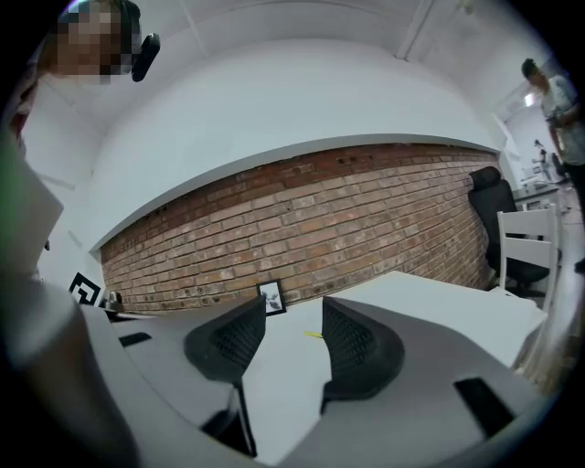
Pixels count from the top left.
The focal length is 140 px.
**From the surface at (221, 174), how far is the surface at (406, 230)? Tell me briefly.**
About 0.984m.

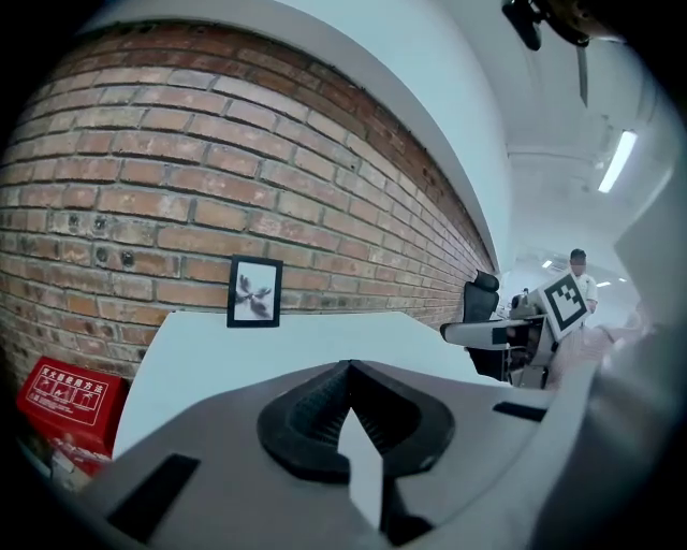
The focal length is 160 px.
**From the surface at (440, 144), how far is the surface at (216, 249)? Tell me briefly.**
About 0.756m.

